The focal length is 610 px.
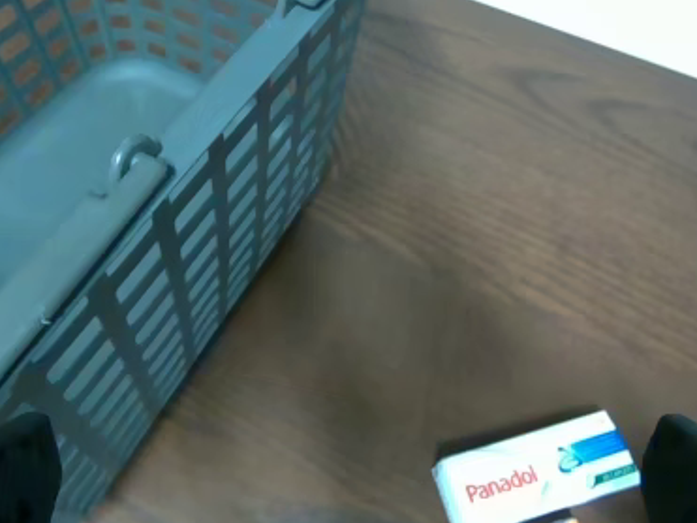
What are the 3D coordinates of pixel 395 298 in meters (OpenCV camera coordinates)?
(0.037, 0.028, 0.478)

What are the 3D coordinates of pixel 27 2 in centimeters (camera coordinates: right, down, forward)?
(-23.2, -18.7, 43.0)

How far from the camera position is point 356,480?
41.0 centimetres

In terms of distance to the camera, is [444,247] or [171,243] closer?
[171,243]

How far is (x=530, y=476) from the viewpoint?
396 mm

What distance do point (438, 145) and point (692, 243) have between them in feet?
0.777

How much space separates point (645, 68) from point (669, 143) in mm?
106

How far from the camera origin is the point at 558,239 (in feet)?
1.702

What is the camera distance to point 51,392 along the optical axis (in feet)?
0.673

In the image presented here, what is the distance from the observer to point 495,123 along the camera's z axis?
580 mm

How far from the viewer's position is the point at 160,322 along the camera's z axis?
0.280 meters

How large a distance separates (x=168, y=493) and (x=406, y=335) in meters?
0.196

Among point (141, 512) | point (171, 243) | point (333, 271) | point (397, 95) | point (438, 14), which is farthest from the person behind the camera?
point (438, 14)

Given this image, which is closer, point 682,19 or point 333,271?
point 333,271

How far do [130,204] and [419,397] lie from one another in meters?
0.316

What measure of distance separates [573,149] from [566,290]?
0.155 metres

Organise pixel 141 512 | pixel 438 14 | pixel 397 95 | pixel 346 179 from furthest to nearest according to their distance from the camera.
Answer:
pixel 438 14
pixel 397 95
pixel 346 179
pixel 141 512

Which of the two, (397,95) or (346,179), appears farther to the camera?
(397,95)

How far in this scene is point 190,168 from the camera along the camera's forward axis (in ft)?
0.611

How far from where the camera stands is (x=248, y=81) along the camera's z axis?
0.672 ft

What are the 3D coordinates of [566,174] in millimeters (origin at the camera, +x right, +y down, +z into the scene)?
(200, -80, 556)

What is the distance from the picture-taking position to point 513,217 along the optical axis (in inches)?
20.73

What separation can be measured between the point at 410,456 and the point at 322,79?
0.255 metres
